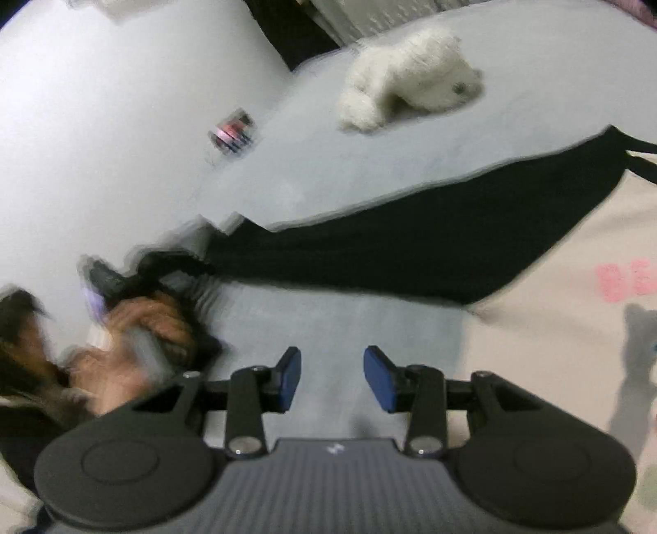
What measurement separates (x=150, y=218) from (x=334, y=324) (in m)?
1.532

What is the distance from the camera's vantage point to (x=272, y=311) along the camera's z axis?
0.318 m

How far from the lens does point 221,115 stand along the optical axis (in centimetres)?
160.7

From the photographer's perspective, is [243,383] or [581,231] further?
[581,231]

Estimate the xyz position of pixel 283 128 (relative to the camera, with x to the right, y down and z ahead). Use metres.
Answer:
(-0.142, -0.425, 0.759)

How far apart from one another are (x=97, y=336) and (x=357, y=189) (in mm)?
949

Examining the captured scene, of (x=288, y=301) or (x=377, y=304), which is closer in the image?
(x=377, y=304)

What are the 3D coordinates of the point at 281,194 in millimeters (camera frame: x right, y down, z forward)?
(-87, -145, 482)

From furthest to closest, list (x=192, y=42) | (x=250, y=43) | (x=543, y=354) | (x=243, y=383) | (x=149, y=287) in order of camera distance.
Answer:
(x=250, y=43)
(x=192, y=42)
(x=149, y=287)
(x=543, y=354)
(x=243, y=383)

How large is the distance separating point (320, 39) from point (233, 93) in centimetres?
86.8

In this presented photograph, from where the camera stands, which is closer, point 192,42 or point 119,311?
point 119,311

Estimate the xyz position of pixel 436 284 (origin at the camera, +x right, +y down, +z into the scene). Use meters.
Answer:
(0.075, 0.001, 0.220)

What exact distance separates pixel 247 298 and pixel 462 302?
0.253 metres

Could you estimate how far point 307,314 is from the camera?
288mm

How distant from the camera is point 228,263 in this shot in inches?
16.31

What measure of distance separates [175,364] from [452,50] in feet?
1.724

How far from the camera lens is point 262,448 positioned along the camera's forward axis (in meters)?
0.054

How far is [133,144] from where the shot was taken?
1250mm

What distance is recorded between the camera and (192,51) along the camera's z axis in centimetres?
137.7

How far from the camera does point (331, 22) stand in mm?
1738

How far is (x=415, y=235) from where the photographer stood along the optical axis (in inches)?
10.11

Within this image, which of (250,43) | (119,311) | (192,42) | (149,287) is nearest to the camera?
(119,311)

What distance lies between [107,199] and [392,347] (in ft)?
5.308
